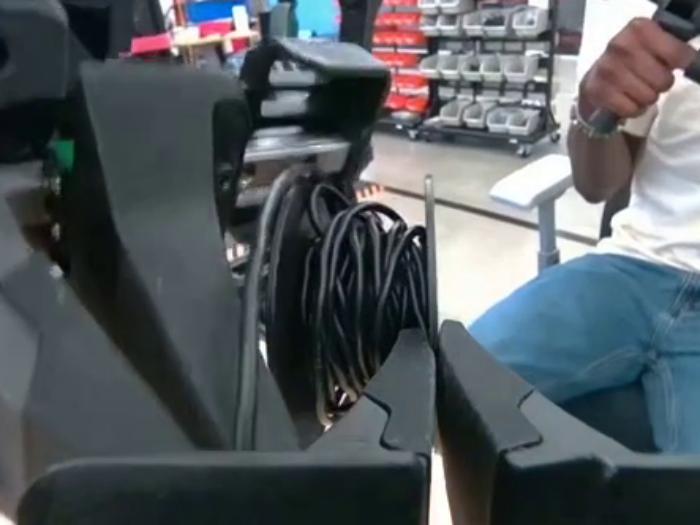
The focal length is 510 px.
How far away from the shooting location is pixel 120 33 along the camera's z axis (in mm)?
99

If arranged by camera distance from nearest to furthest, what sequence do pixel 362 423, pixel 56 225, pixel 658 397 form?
pixel 362 423 → pixel 56 225 → pixel 658 397

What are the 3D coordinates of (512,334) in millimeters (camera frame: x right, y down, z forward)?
(241, 106, 742)

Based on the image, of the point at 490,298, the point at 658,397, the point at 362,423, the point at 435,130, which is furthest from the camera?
the point at 435,130

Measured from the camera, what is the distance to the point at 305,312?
0.12 m

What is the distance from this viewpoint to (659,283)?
0.78m

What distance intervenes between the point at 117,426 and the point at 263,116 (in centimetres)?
8.6

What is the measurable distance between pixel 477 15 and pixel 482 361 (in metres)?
3.75

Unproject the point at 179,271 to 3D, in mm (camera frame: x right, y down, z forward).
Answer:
(-24, 1, 75)

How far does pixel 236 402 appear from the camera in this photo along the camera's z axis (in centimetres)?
7.3

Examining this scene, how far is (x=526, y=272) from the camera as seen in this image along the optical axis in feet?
7.05

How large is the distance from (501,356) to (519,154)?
116.40 inches

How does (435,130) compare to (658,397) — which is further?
(435,130)

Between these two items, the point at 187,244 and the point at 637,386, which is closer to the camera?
the point at 187,244

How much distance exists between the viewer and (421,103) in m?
3.84

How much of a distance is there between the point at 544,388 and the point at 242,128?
721 millimetres

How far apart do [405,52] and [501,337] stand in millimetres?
3430

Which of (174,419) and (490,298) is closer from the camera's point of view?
(174,419)

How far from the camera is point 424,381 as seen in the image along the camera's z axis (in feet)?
0.25

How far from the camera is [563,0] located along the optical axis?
3113mm

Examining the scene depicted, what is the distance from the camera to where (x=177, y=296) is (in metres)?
0.07

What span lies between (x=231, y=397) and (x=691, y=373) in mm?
792

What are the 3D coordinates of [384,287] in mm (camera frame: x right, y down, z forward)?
(8, 5, 114)
